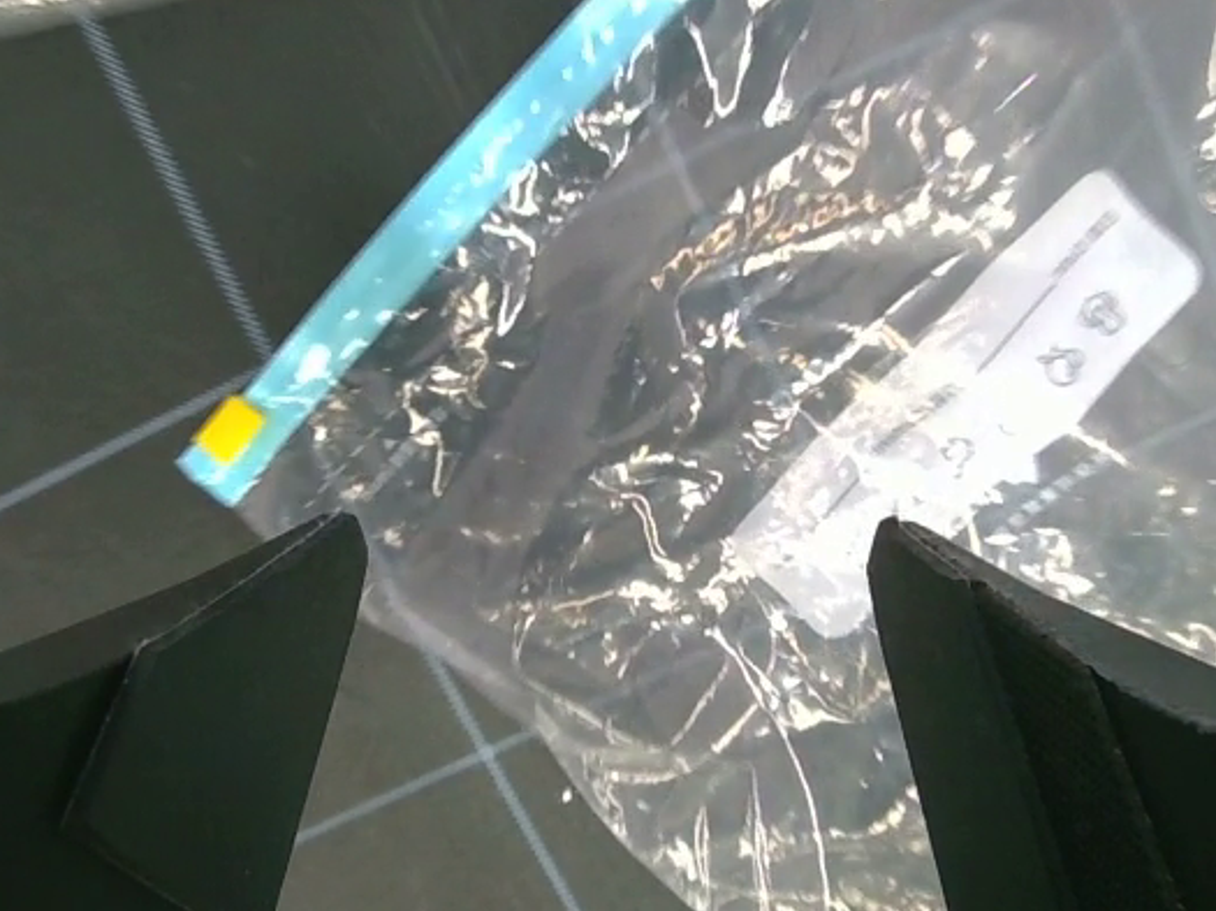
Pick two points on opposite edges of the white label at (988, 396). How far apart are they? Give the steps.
Real span ≈ 12.3 cm
Edges: (785, 599), (1159, 226)
Span in the image = √((1159 − 785)² + (599 − 226)²) = 528 px
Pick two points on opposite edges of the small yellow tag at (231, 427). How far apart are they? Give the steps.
Real span ≈ 1.6 cm
Edges: (208, 455), (252, 404)
Span in the image = √((252 − 208)² + (455 − 404)²) = 67 px
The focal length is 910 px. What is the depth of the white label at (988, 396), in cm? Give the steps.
Distance from the camera = focal length × real span / span in the image = 910 × 12.3 / 528 = 21.2 cm
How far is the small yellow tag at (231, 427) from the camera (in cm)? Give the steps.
Distance from the camera = focal length × real span / span in the image = 910 × 1.6 / 67 = 21.7 cm
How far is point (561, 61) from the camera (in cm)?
19.9
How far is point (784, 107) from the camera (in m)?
0.20
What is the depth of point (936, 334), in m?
0.21
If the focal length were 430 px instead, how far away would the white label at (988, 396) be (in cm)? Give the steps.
Distance from the camera = focal length × real span / span in the image = 430 × 12.3 / 528 = 10.0 cm
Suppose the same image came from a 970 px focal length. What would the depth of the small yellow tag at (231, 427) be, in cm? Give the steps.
Distance from the camera = focal length × real span / span in the image = 970 × 1.6 / 67 = 23.2 cm
